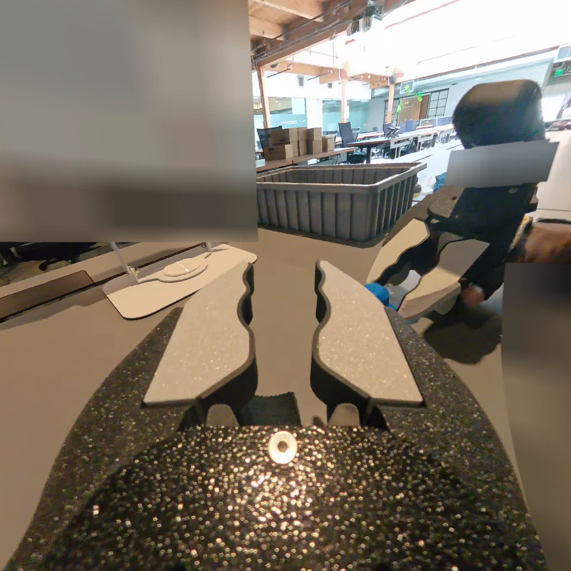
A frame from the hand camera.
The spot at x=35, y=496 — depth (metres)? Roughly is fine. 0.15
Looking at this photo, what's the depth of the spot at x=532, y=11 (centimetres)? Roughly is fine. 401
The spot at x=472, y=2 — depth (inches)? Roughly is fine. 169
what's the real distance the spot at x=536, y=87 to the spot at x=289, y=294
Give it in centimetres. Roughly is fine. 26
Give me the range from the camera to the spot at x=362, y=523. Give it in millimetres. 40
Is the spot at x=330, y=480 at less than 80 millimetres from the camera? yes
